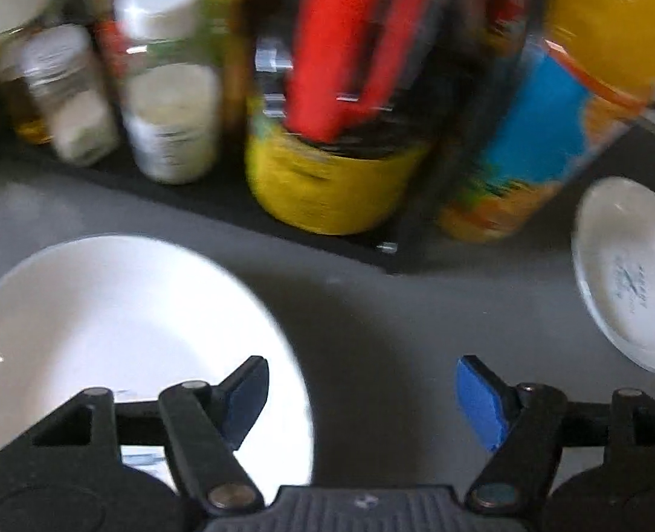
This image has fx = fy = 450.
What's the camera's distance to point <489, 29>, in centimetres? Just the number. 15.5
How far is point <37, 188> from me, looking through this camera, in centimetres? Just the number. 27.5
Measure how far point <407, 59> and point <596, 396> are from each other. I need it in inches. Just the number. 10.7
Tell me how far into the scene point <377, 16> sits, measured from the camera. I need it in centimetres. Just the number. 15.0
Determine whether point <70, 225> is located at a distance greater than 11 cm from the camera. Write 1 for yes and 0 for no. 1
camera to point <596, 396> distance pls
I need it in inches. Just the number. 11.1
